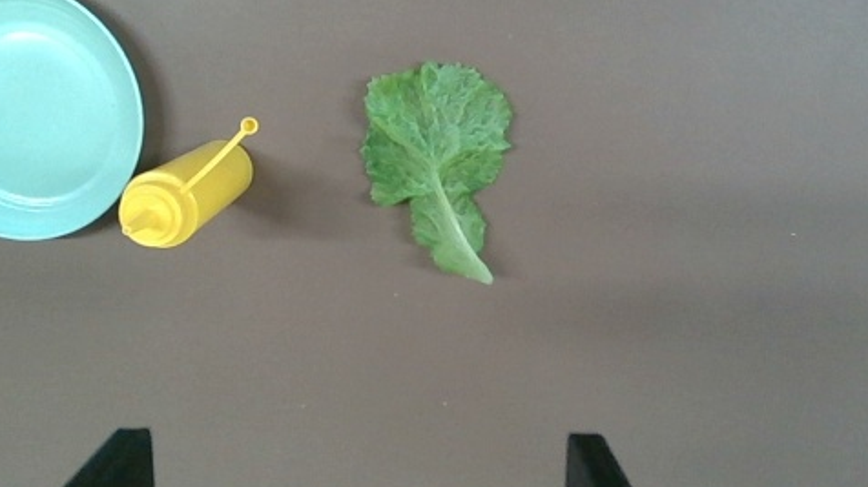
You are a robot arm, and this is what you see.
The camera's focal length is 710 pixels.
Q1. Would the yellow squeeze bottle located at [188, 194] have to move rightward in the picture to reach its centre?
A1. Yes

Q2. Where should a robot be, left or right of the yellow squeeze bottle located at [188, 194], to push it away from the side edge of the picture it's nearest?
A2. Left

